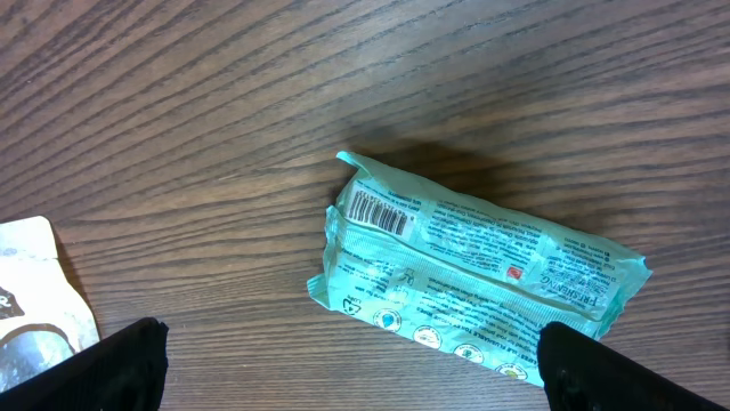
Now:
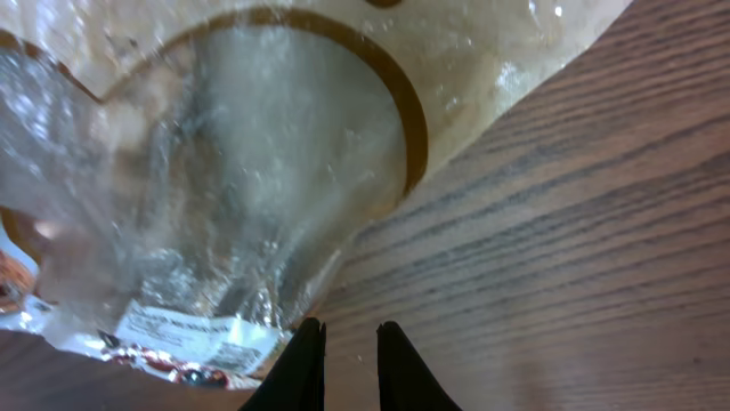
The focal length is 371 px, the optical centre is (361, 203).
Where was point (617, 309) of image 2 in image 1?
out of view
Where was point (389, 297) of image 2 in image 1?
out of view
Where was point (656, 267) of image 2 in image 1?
out of view
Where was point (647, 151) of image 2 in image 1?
out of view
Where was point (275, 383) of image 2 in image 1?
on the gripper
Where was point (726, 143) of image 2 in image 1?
out of view
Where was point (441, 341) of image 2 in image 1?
out of view
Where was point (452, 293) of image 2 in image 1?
out of view
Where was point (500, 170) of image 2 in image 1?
out of view
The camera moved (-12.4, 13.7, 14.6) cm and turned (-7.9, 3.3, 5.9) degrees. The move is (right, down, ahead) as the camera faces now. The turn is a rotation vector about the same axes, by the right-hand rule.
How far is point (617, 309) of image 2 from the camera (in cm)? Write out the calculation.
In image 1: out of view, so can't triangulate
Depth by eye ≈ 14.4 cm
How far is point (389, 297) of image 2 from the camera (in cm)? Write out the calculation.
In image 1: out of view, so can't triangulate
Depth by eye ≈ 15.5 cm
